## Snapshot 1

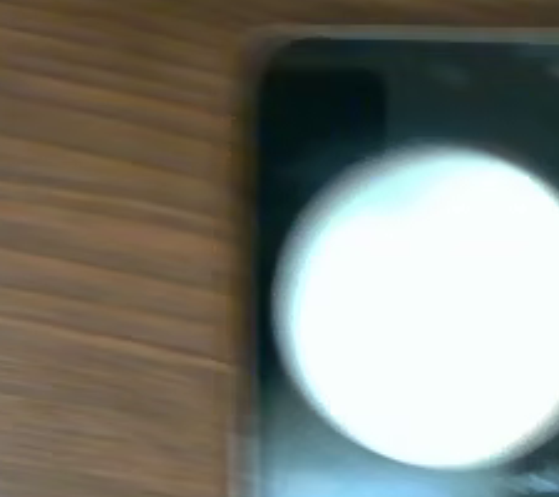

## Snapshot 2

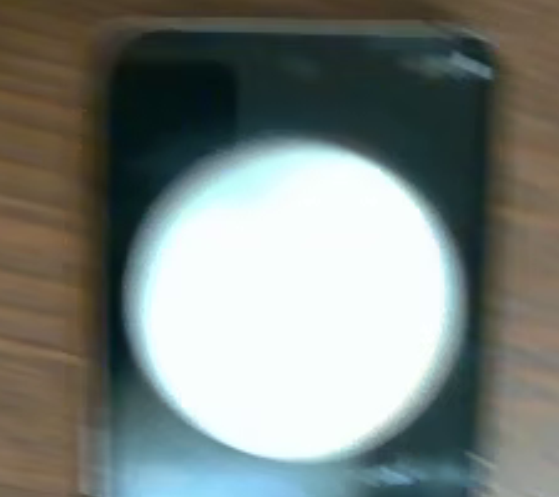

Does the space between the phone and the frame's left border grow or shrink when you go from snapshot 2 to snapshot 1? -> Grow
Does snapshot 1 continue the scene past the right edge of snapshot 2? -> No
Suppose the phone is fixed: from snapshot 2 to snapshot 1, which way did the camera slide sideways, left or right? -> Left
